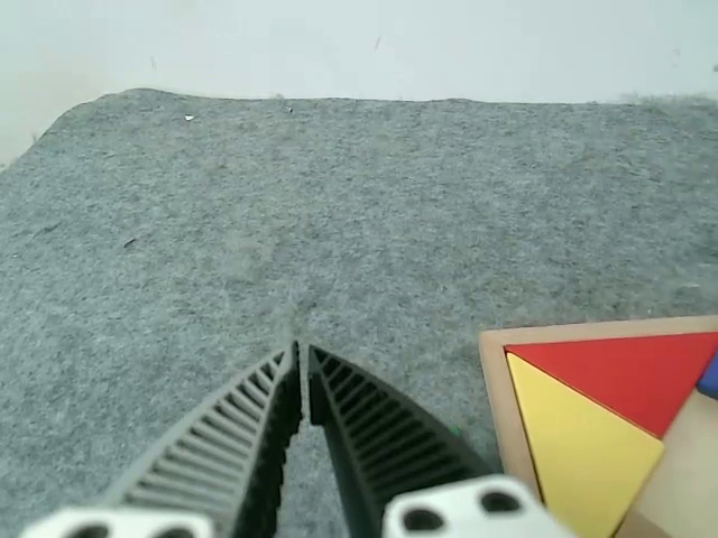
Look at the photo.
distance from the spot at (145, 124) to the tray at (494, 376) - 0.41 m
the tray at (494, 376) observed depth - 0.21 m
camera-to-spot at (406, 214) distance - 0.33 m
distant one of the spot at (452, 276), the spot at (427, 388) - the spot at (452, 276)
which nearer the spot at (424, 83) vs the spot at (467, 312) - the spot at (467, 312)
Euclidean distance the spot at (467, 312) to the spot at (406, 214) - 0.09 m
